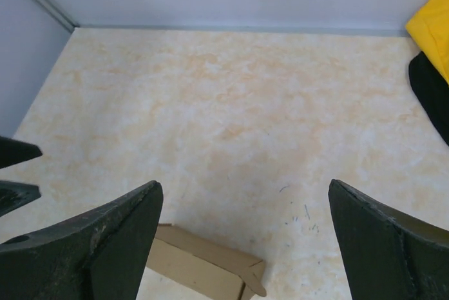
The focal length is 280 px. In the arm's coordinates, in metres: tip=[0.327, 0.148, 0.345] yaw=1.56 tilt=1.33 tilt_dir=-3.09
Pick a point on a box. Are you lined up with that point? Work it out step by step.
Box: at (211, 268)
Where the gripper would land, going straight down: (294, 249)
Offset right in the image ≈ -0.103 m
Offset up in the image ≈ -0.031 m
Image right, in the arm's axes = (cos(yaw), sin(yaw)) = (cos(1.56), sin(1.56)) = (0.011, 1.000)
Image up, in the arm's axes = (-sin(yaw), cos(yaw)) = (-1.000, 0.011)
Move = offset right × image right + offset up × image up = -0.103 × (0.011, 1.000) + (-0.031) × (-1.000, 0.011) = (0.030, -0.103) m
New position = tip + move = (0.327, 0.148) + (0.030, -0.103) = (0.357, 0.045) m
Length of the move = √(0.030² + (-0.103)²) = 0.107 m
Lined up (within 0.02 m)? 0.107 ≥ 0.02, so no
